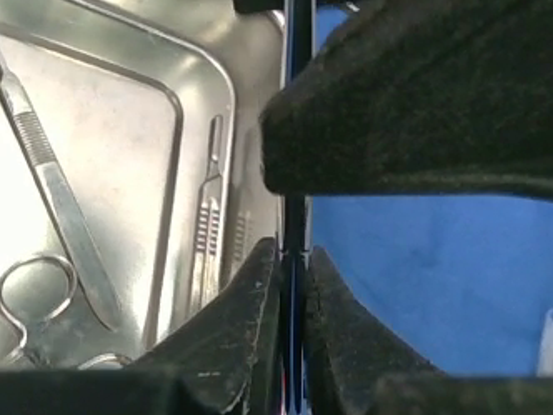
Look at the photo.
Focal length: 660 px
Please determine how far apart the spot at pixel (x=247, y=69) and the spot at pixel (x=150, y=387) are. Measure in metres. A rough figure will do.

0.27 metres

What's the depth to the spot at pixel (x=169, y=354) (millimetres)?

84 millimetres

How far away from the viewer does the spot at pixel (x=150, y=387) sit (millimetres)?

35 millimetres

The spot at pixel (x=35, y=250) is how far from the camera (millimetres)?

237 millimetres

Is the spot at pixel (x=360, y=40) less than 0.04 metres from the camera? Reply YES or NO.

NO

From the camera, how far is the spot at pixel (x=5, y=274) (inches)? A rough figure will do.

9 inches

